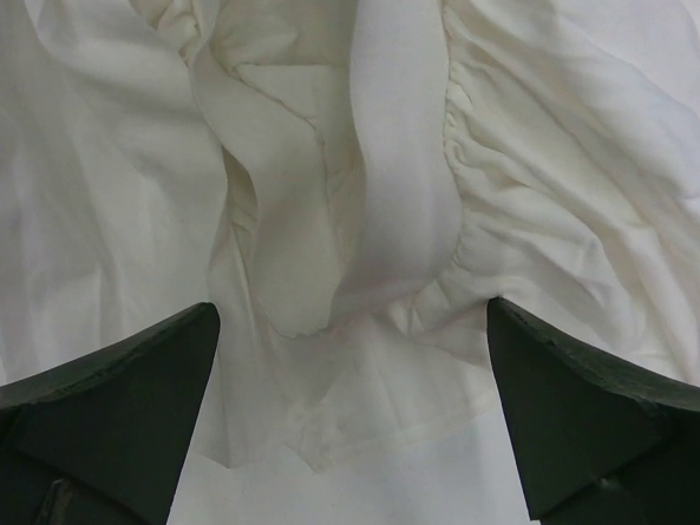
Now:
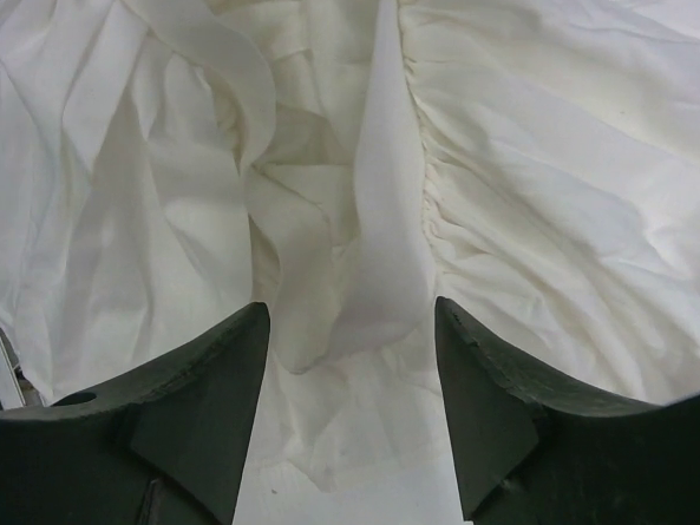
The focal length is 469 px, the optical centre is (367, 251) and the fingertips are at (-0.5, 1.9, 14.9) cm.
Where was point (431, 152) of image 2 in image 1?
[458, 44]
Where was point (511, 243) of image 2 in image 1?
[561, 172]
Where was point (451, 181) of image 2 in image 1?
[485, 85]
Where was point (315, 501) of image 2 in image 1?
[307, 484]
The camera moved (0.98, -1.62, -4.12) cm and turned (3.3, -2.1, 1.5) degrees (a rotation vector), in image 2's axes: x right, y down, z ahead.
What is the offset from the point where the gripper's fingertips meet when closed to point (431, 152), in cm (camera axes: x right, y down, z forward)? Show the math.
Same point in image 1: (458, 44)
Lens distortion: small
Corrected for the turn = (458, 44) rotated by (-3.3, 2.1, -1.5) degrees = (469, 72)
Parallax in y = 72 - 152 = -80 px
Pixels from centre = 72 - 251 = -179 px
Depth = (focal length · move down - pixels from centre · move ahead) / parallax = (469 · (-1.62) - (-179) · (-4.12)) / (-80) = (-759.78 - 737.48) / (-80) = -1497.26 / (-80) = 18.7 cm
Right of the camera = (x - centre x) · depth / focal length = (431 - 367) · 18.7 / 469 = 2.6 cm
Down from the camera = (y - centre y) · depth / focal length = (152 - 251) · 18.7 / 469 = -3.9 cm
From the fingertips = (right, down, depth) - fingertips = (2.6, -3.9, 18.7) - (-0.5, 1.9, 14.9) = (3.1, -5.8, 3.8) cm
If I closed now, would that point be between the fingertips? no
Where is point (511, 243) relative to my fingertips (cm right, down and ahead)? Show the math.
Same point in image 1: (561, 172)
Lens distortion: small
Corrected for the turn = (561, 172) rotated by (-3.3, 2.1, -1.5) degrees = (578, 193)
Parallax in x = 578 - 511 = 67 px
Pixels from centre = 578 - 367 = 211 px
Depth = (focal length · move right - pixels from centre · move ahead) / parallax = (469 · 0.98 - 211 · (-4.12)) / 67 = (459.62 - (-869.32)) / 67 = 1328.94 / 67 = 19.8 cm
Right of the camera = (x - centre x) · depth / focal length = (511 - 367) · 19.8 / 469 = 6.1 cm
Down from the camera = (y - centre y) · depth / focal length = (243 - 251) · 19.8 / 469 = -0.3 cm
From the fingertips = (right, down, depth) - fingertips = (6.1, -0.3, 19.8) - (-0.5, 1.9, 14.9) = (6.6, -2.2, 4.9) cm
If I closed now, would that point be between the fingertips? no
